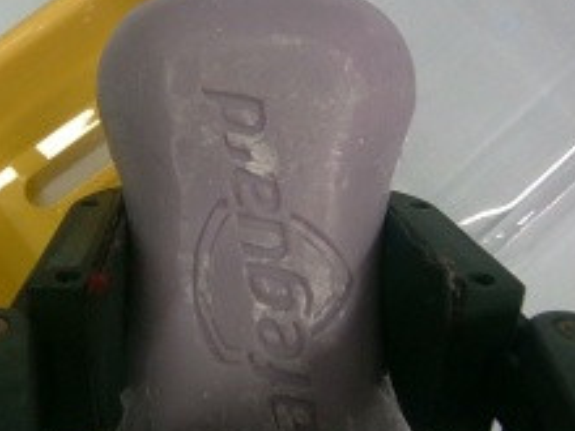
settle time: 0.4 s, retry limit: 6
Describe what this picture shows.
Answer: A pale purple bar with raised lettering sits between two dark gripper jaws, with something yellow and a clear, shiny surface behind it.
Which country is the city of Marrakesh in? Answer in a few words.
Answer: Morocco
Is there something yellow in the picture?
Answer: Yes, there is something yellow in the upper left.
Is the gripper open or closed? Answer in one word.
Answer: Closed
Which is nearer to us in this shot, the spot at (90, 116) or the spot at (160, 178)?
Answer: The spot at (160, 178)
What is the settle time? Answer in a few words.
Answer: 0.4 s
